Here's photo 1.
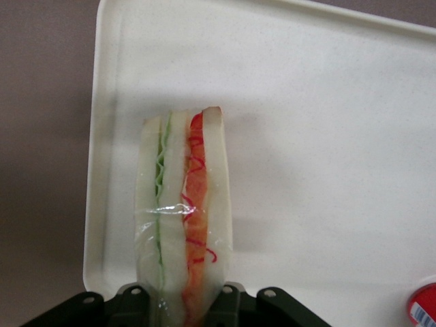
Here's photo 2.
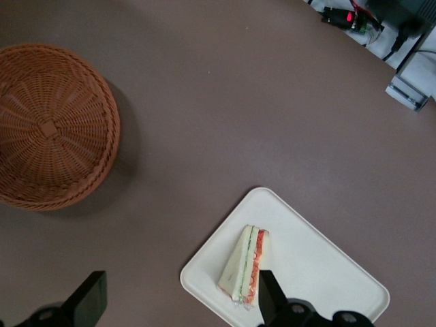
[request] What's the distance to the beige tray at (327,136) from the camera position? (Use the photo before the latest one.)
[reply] About 18.8cm.
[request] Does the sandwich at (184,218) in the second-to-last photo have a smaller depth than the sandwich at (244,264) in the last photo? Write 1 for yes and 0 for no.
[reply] 1
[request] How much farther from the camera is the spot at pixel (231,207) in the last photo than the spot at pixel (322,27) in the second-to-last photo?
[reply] 36.1cm.
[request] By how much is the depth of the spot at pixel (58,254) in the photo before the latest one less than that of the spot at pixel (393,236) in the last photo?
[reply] 29.7cm.
